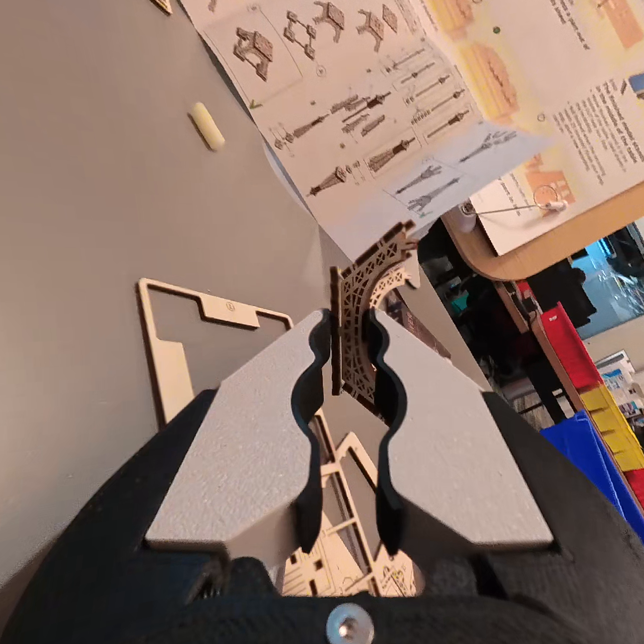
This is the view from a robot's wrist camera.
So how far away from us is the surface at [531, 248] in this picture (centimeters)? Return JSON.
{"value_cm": 35.2}

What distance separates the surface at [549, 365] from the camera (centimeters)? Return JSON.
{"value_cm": 159.7}

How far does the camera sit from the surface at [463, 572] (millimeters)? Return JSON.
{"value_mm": 55}

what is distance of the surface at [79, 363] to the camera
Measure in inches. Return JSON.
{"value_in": 5.2}

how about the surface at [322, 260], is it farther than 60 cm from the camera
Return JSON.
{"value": false}

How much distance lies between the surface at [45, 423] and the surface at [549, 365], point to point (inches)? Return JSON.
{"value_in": 71.1}

